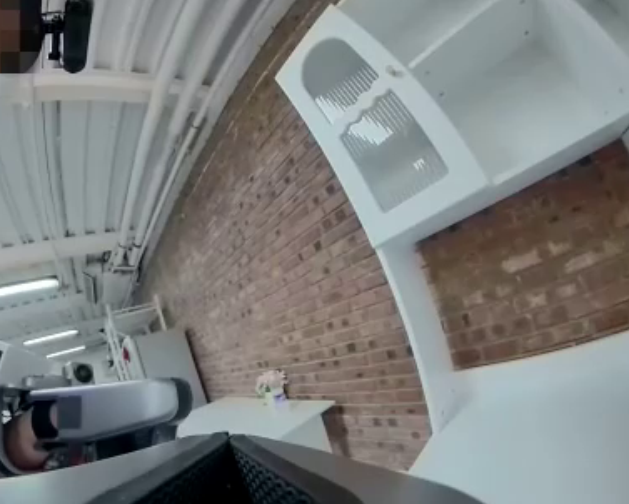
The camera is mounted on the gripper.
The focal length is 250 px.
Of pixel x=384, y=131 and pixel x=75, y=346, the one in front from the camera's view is pixel x=384, y=131.
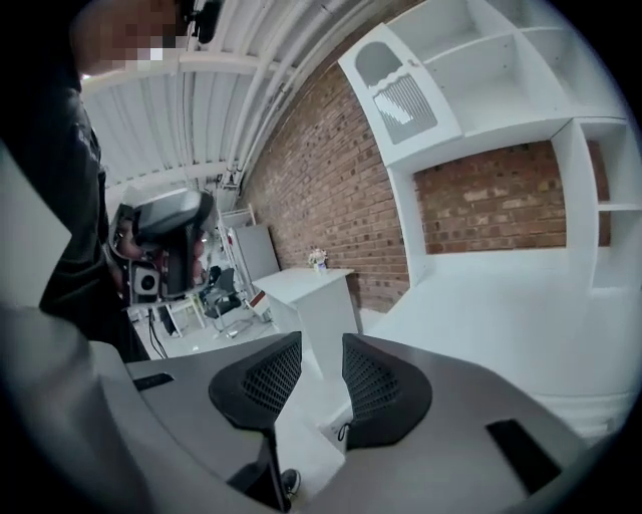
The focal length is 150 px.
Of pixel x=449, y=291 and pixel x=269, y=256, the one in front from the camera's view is pixel x=449, y=291.
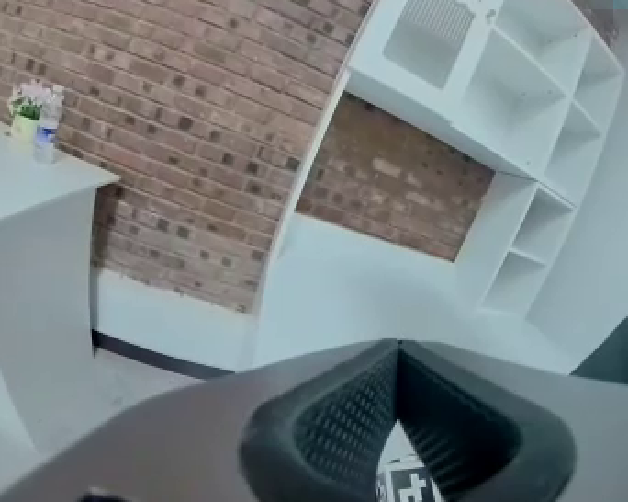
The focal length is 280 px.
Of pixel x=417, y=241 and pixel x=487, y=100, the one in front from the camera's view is pixel x=487, y=100.
